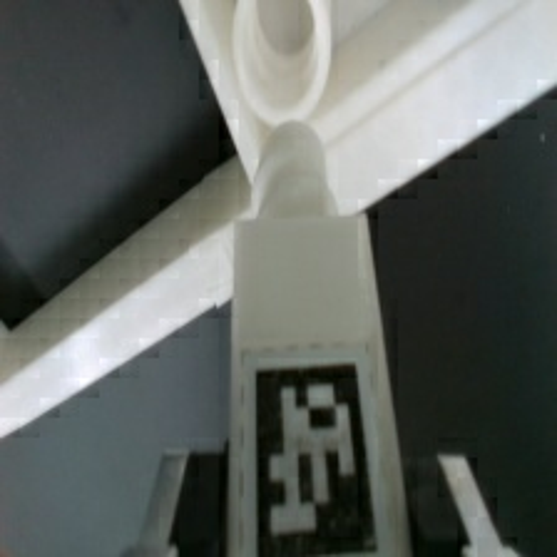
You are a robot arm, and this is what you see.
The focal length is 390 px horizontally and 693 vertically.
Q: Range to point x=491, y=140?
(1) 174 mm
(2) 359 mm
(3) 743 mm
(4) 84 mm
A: (1)
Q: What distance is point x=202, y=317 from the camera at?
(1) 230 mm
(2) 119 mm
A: (1)
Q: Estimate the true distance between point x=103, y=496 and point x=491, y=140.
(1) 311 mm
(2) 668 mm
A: (1)
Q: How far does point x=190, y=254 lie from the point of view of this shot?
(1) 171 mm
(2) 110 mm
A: (1)
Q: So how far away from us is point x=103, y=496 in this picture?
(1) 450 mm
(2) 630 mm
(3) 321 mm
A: (3)
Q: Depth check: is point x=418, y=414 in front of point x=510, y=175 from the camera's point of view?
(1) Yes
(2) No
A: (2)
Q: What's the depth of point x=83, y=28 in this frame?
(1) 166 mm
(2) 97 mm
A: (1)
